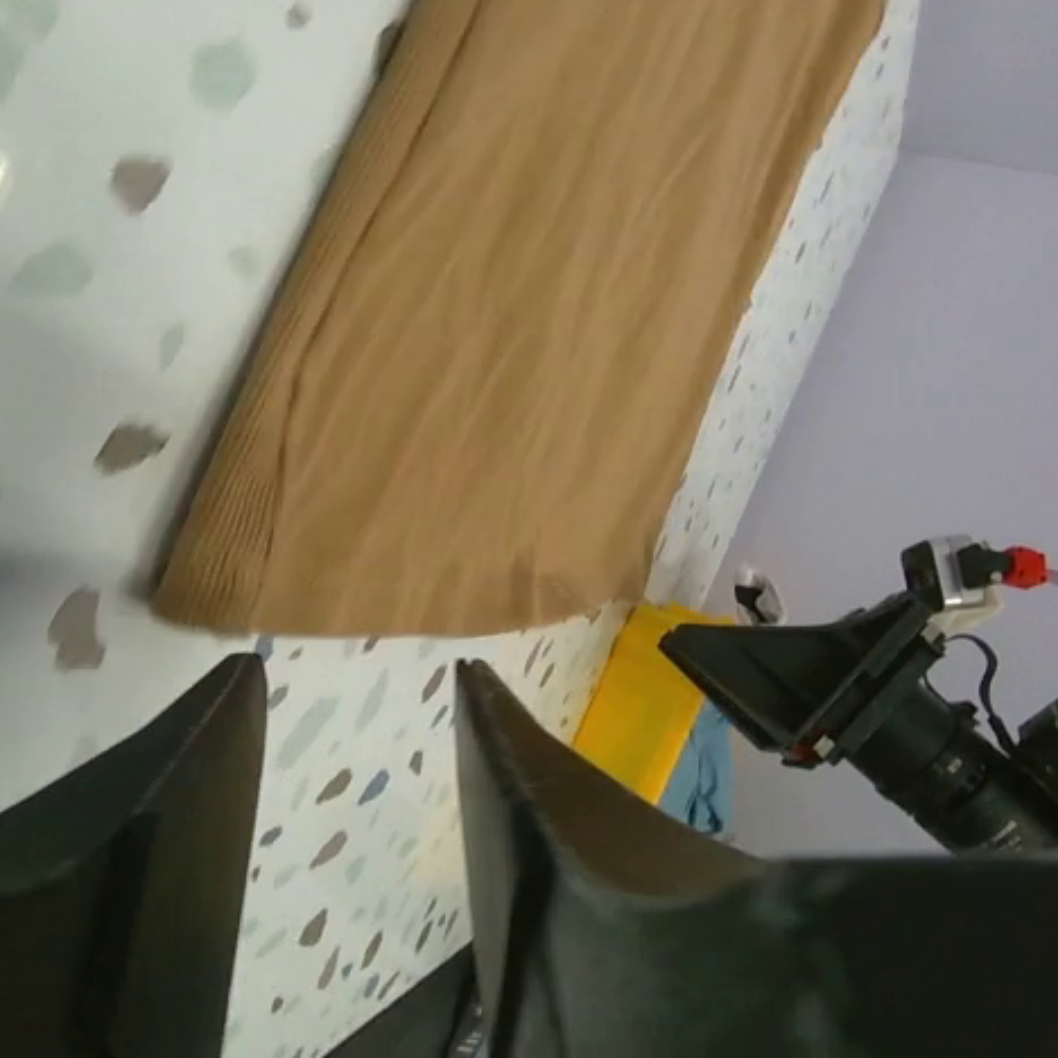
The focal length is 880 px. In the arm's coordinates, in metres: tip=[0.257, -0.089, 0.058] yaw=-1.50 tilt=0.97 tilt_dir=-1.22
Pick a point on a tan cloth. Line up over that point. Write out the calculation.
Tan cloth: at (453, 448)
Where the gripper would land: (151, 561)
Offset right in the picture ≈ 0.109 m
Offset up in the picture ≈ -0.026 m, ignoring height (the point only appears above the landing spot because of the viewpoint)
Picture right, in the arm's axes = (cos(yaw), sin(yaw)) = (cos(-1.50), sin(-1.50)) = (0.071, -0.997)
Picture up, in the arm's axes = (-sin(yaw), cos(yaw)) = (0.997, 0.071)
Move = offset right * picture right + offset up * picture up = 0.109 * (0.071, -0.997) + (-0.026) * (0.997, 0.071) = (-0.018, -0.111) m
Target = tip + move = (0.257, -0.089) + (-0.018, -0.111) = (0.239, -0.200) m
Length of the move = sqrt((-0.018)^2 + (-0.111)^2) = 0.112 m
Lined up before the move (within 0.02 m)? 0.112 >= 0.02, so no
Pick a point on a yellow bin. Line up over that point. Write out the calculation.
Yellow bin: at (645, 706)
Where the gripper would land: (151, 561)
Offset right in the picture ≈ 0.318 m
Offset up in the picture ≈ -0.300 m
Picture right, in the arm's axes = (cos(yaw), sin(yaw)) = (cos(-1.50), sin(-1.50)) = (0.071, -0.997)
Picture up, in the arm's axes = (-sin(yaw), cos(yaw)) = (0.997, 0.071)
Move = offset right * picture right + offset up * picture up = 0.318 * (0.071, -0.997) + (-0.300) * (0.997, 0.071) = (-0.277, -0.338) m
Target = tip + move = (0.257, -0.089) + (-0.277, -0.338) = (-0.020, -0.427) m
Length of the move = sqrt((-0.277)^2 + (-0.338)^2) = 0.437 m
Lined up before the move (within 0.02 m)? 0.437 >= 0.02, so no
